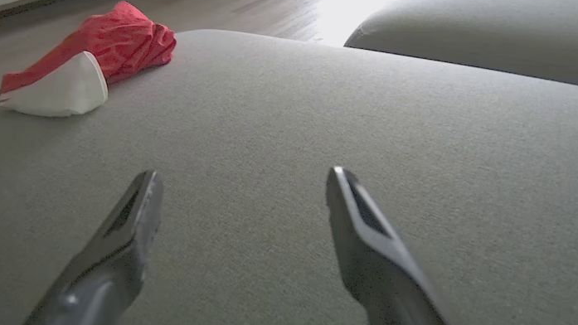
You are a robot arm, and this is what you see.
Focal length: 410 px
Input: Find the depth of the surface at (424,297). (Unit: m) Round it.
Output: Depth: 0.07 m.
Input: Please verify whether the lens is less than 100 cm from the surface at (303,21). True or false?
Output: false
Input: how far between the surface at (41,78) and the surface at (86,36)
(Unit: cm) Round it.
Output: 7 cm or so.
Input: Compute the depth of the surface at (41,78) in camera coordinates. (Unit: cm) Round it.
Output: Estimated at 41 cm.
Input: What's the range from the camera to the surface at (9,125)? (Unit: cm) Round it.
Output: Maybe 38 cm.
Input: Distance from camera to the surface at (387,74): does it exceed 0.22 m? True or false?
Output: true
